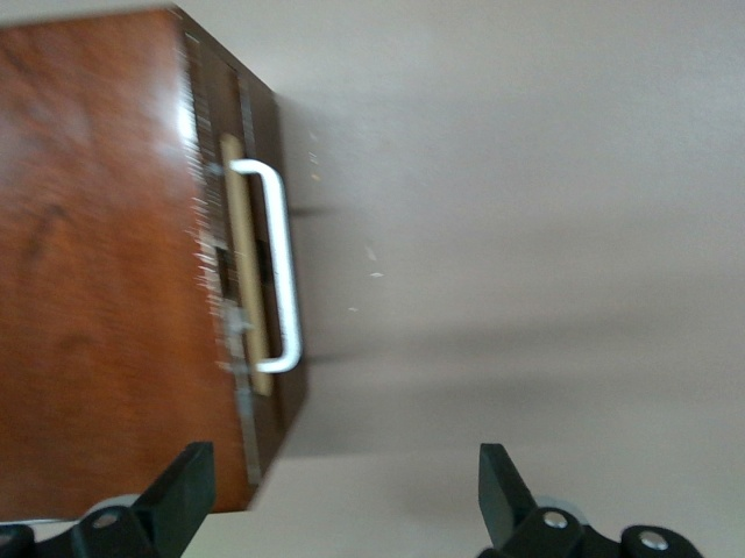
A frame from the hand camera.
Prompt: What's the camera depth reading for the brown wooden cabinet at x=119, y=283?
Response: 30.3 centimeters

